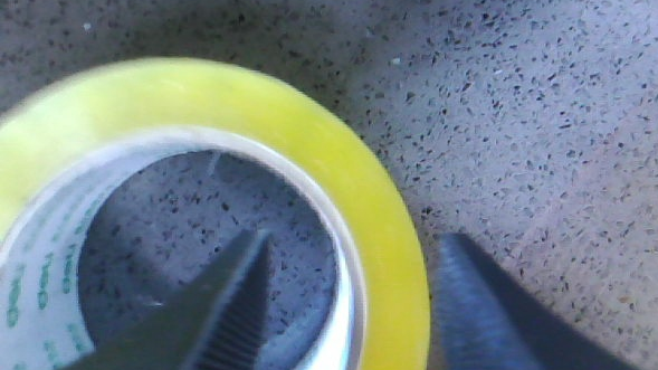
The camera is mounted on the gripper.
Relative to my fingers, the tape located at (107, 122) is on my left.
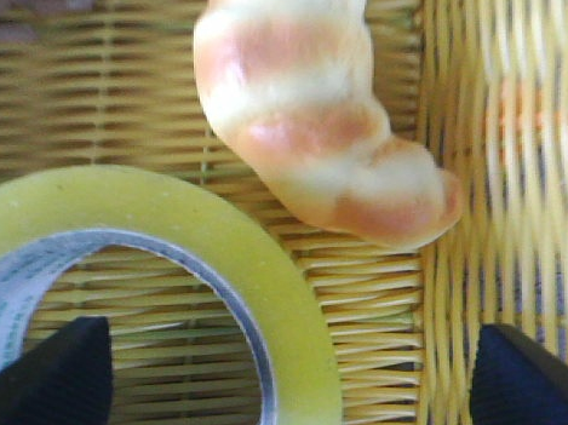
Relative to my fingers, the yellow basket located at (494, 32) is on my right.
